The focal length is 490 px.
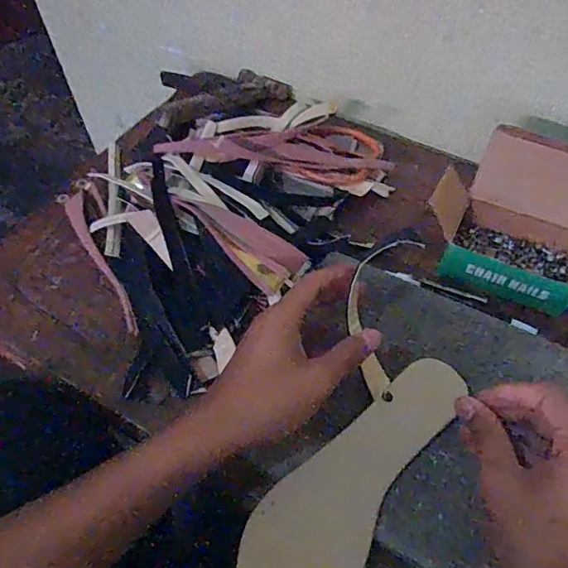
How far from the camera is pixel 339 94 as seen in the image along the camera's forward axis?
0.613 m

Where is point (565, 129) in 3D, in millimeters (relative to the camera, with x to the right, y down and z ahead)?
(294, -161, 512)

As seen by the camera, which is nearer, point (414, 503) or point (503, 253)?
point (414, 503)

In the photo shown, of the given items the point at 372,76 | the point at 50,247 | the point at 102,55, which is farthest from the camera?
the point at 102,55

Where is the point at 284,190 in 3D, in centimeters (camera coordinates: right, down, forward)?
(0.0, -9.8, 51.5)

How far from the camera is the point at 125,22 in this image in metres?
0.706

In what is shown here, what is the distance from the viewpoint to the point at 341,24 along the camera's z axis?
0.565 metres

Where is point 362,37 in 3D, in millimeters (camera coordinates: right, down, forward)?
(90, -282, 562)

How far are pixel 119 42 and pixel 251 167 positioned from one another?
0.367m

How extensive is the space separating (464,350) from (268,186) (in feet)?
0.824

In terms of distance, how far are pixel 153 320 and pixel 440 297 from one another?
268 mm

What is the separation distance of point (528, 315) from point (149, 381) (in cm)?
34.4

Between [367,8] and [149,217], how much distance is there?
1.095ft

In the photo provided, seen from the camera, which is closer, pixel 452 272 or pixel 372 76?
pixel 452 272

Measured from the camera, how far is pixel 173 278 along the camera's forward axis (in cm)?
45.3

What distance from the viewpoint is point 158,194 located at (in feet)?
1.531

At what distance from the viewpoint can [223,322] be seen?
43.6 cm

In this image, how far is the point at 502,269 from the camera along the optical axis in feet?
1.495

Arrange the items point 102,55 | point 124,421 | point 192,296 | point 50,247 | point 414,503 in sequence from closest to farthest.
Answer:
point 414,503 → point 124,421 → point 192,296 → point 50,247 → point 102,55

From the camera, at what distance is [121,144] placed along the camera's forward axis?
1.927ft

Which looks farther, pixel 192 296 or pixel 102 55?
pixel 102 55

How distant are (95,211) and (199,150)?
131mm

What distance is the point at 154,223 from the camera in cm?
46.1
